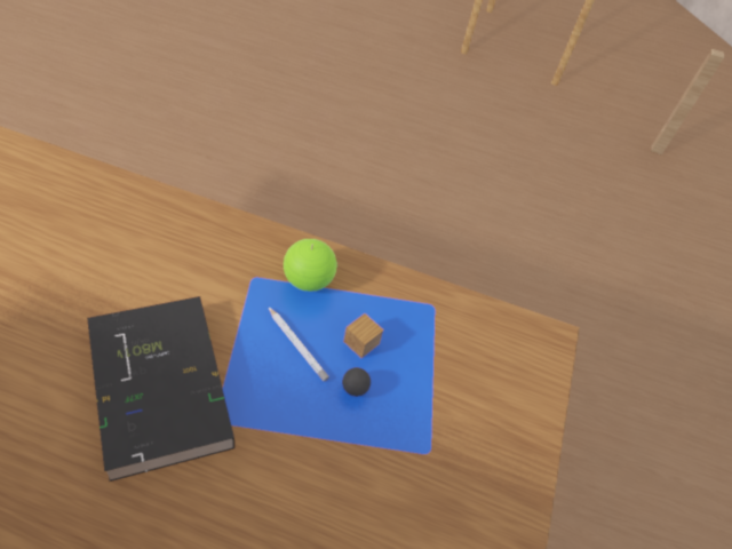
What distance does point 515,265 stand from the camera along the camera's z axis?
1.913 metres

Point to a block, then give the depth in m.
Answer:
(363,335), 0.905 m

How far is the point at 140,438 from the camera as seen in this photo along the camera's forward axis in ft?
2.539

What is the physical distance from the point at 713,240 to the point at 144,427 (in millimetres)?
1935

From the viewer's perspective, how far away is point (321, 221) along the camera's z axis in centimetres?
192.0

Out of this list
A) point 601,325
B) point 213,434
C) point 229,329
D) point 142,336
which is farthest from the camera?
point 601,325

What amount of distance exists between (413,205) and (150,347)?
1280 mm

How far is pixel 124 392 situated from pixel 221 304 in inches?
7.85

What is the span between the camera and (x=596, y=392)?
167.6cm

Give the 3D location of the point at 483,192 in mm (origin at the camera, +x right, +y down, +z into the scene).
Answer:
(379, -266, 2094)

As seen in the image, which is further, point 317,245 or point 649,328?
point 649,328

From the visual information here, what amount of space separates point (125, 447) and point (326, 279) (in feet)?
1.173

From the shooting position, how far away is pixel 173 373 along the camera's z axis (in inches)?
32.82

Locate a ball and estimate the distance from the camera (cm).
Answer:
(356, 381), 85.8 cm

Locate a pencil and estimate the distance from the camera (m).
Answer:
(300, 345), 0.913 m

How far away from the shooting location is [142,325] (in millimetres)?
872

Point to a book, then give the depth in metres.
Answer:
[157, 388], 0.818 metres

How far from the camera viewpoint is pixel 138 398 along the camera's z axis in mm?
806

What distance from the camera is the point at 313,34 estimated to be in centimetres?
253.6

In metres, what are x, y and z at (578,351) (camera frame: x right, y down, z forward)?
(0.572, 0.208, 1.750)

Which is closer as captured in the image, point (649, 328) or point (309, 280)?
point (309, 280)
